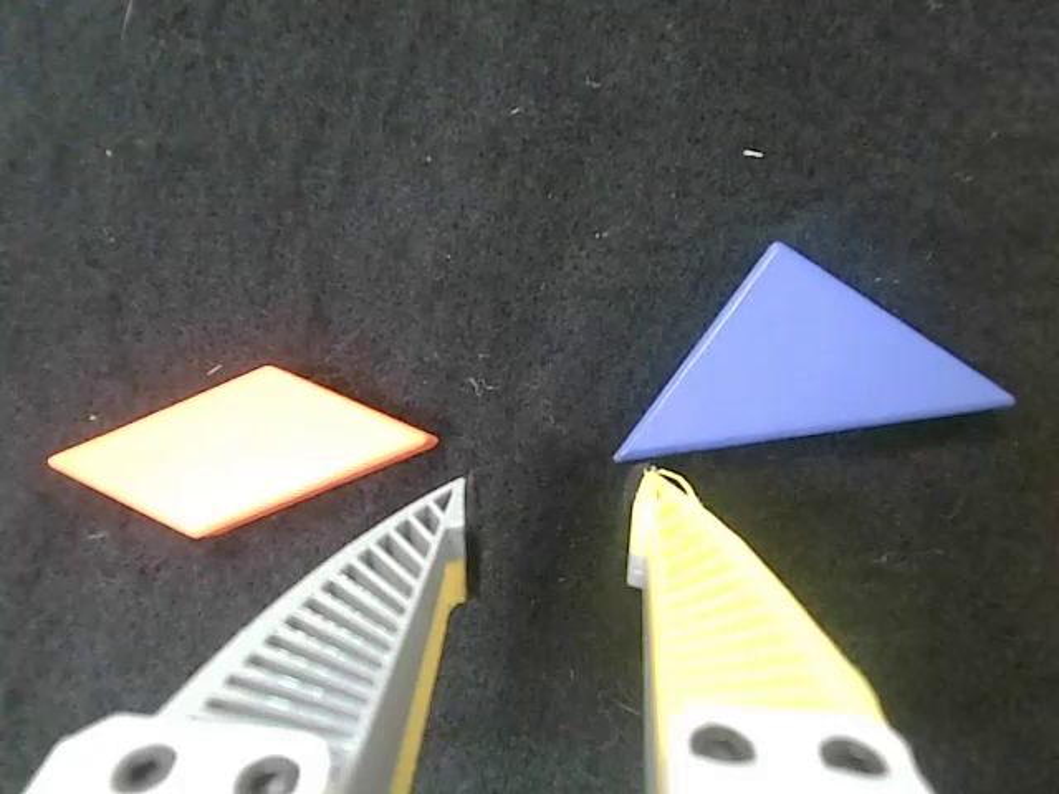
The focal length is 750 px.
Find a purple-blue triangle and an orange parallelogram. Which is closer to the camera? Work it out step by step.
Purple-blue triangle: pixel (811, 368), depth ≈ 12.9 cm
Orange parallelogram: pixel (240, 450), depth ≈ 15.2 cm
Compare the depths: 12.9 < 15.2
Closer to the camera: purple-blue triangle
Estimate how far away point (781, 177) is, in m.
0.14
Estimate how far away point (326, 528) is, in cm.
15.3
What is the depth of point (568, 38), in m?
0.15
